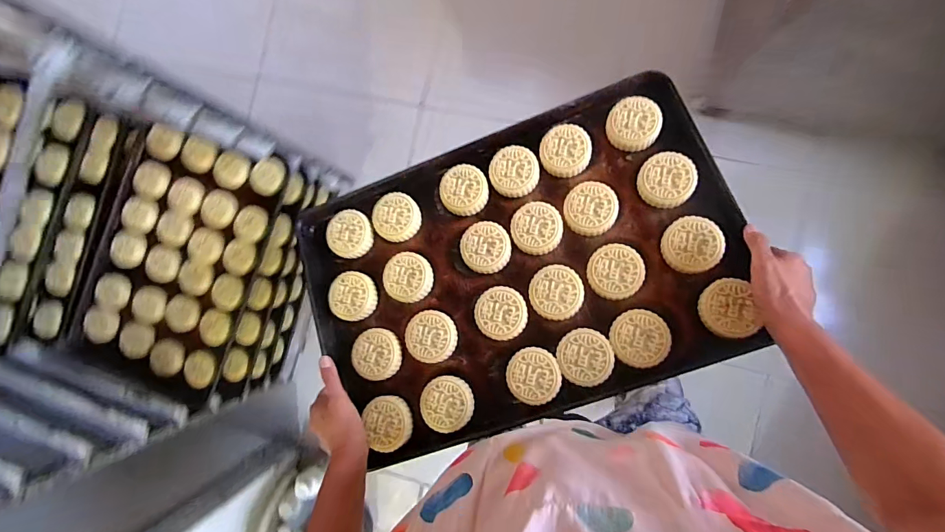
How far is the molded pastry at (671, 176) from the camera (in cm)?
58.1
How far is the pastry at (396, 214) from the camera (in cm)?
65.5
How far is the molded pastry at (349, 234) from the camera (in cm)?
66.5
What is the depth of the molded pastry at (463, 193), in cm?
64.1
